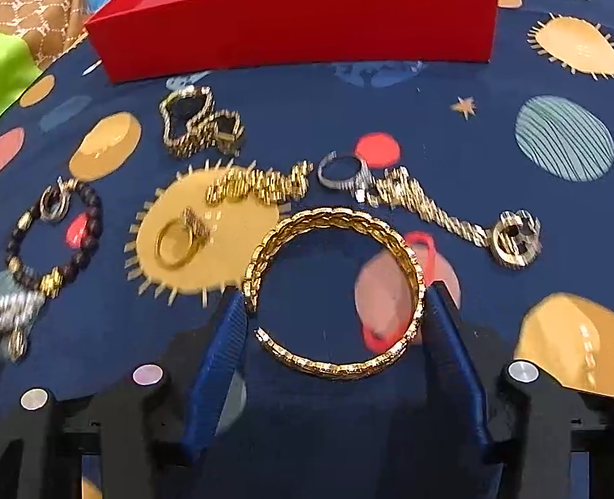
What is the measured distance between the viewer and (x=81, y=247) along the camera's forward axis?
15.8 cm

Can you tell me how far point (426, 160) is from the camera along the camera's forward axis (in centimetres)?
15.8

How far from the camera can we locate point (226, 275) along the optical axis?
0.479 ft

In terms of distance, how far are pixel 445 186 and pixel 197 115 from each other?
11.9 cm

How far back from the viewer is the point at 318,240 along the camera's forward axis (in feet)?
0.48

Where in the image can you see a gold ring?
(178, 243)

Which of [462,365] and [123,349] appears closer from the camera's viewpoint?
[462,365]

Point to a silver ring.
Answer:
(343, 170)

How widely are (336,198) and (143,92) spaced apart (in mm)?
149

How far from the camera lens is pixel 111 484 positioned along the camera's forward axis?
0.177ft

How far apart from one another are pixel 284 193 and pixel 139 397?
10.5cm

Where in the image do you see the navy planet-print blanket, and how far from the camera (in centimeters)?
[595,213], 13.0 centimeters

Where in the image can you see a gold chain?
[411, 196]

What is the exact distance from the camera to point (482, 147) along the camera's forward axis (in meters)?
0.16

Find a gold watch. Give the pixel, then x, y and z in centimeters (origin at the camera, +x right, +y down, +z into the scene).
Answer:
[198, 128], at (-5.2, -5.5, 17.9)

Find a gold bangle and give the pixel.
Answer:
(333,291)

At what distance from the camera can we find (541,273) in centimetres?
12.4

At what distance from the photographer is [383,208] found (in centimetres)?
15.0

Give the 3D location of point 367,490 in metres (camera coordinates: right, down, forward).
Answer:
(0.016, 0.069, 0.100)

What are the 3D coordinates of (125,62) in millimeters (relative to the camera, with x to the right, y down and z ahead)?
(-117, -112, 217)

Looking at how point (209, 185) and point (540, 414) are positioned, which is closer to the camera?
point (540, 414)

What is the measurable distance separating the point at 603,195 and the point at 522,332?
7.3cm

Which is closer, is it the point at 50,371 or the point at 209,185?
the point at 50,371
